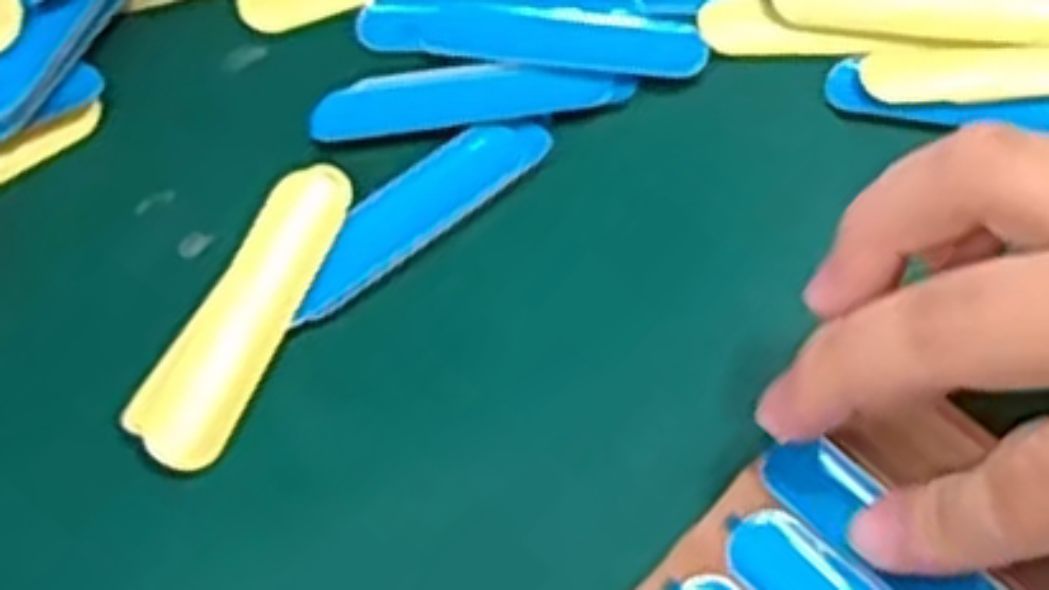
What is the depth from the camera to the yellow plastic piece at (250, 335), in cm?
32.5
